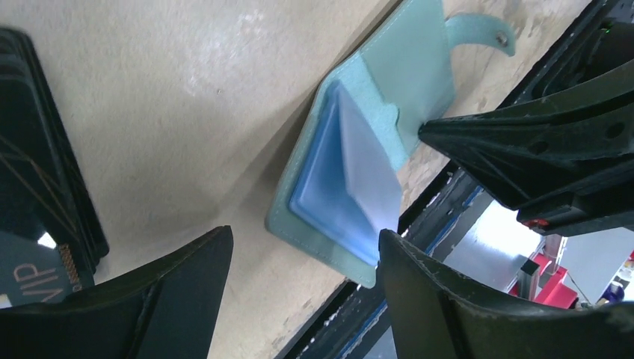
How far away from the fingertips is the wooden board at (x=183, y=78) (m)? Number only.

0.082

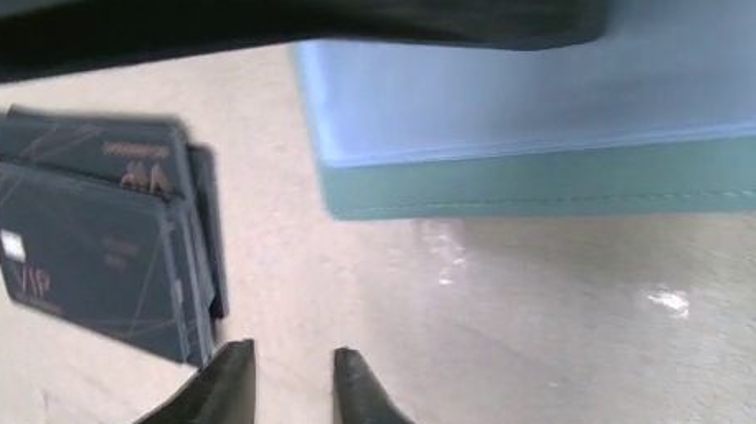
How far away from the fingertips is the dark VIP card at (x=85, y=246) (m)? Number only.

0.105

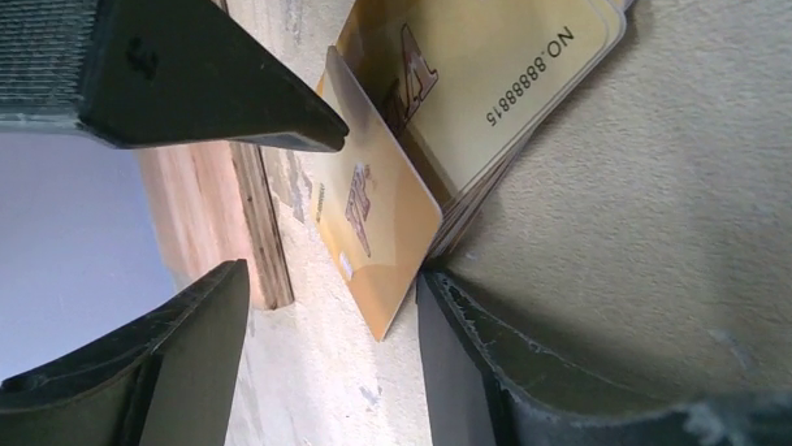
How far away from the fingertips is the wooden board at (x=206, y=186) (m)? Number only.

0.144

